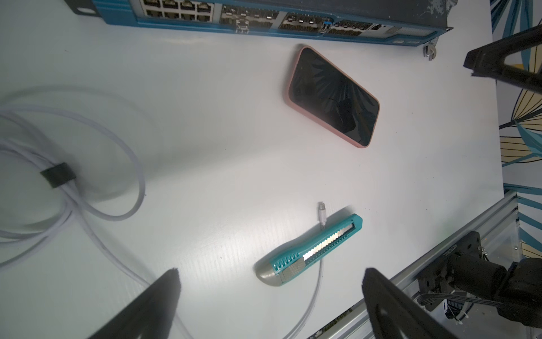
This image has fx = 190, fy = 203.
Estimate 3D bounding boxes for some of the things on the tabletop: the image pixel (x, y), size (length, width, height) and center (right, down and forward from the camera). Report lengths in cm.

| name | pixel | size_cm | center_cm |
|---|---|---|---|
| teal utility knife | [283, 267] | [15.3, 3.1, 1.6] | [5.5, 9.5, 24.8] |

